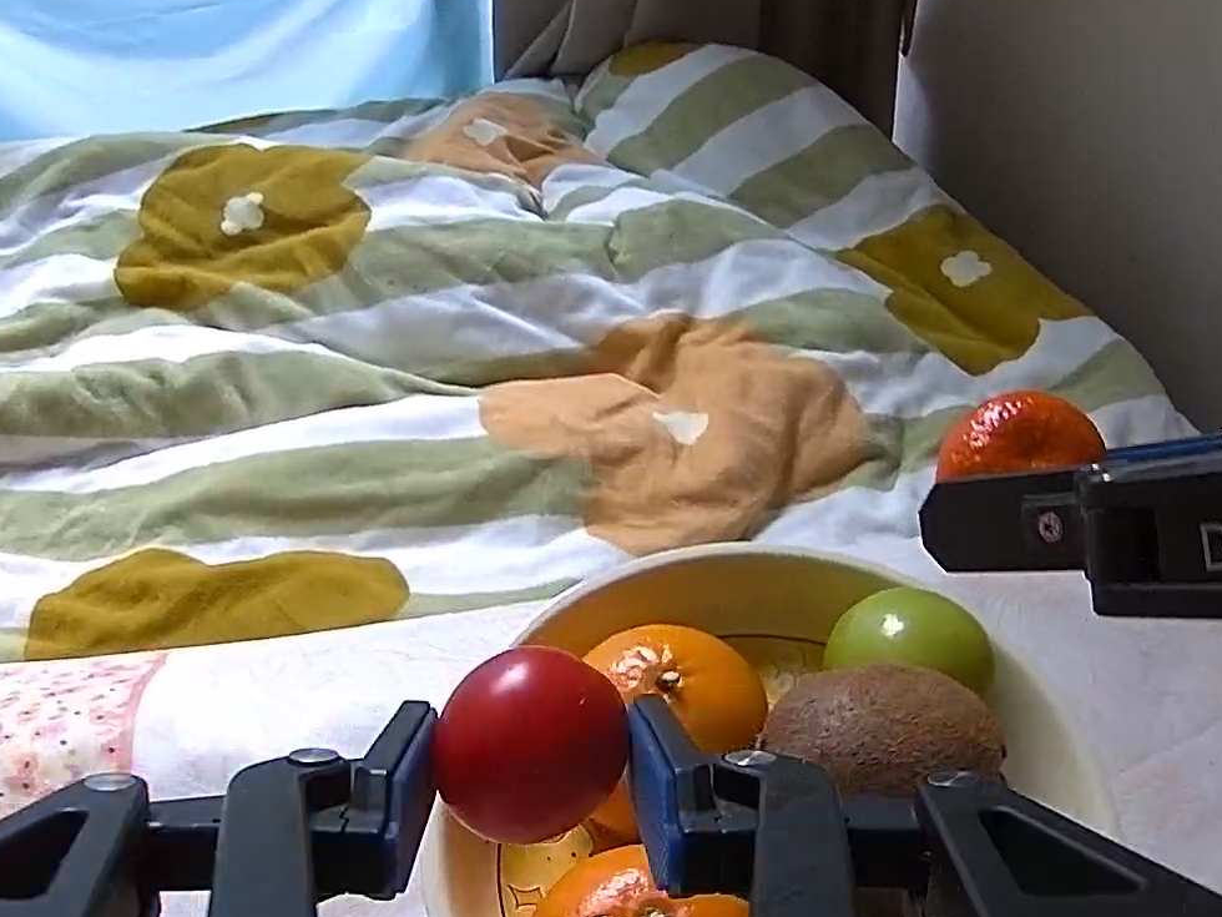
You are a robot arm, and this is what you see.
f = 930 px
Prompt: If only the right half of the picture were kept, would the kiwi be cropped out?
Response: no

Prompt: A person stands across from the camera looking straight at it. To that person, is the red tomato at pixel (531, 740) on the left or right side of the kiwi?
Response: right

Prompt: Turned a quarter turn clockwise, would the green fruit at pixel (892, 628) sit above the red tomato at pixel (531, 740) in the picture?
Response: no

